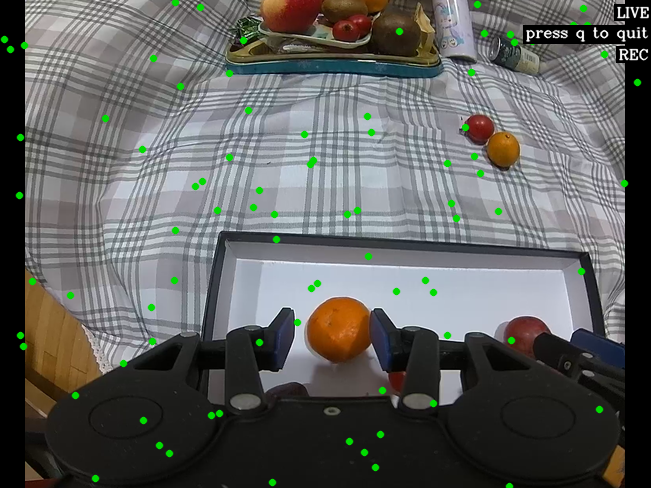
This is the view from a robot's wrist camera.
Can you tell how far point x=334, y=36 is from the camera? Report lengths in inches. roughly 11.7in
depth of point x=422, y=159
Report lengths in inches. roughly 10.9in
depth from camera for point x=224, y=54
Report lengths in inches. roughly 14.1in
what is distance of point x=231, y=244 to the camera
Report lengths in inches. roughly 8.0in
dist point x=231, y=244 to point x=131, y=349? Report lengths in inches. roughly 7.3in
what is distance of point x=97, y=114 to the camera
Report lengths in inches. roughly 9.5in
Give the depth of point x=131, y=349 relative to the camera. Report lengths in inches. roughly 9.8in
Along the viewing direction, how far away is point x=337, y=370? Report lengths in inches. roughly 7.6in
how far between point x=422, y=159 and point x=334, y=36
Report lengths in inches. roughly 7.6in
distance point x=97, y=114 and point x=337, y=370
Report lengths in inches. roughly 14.6in
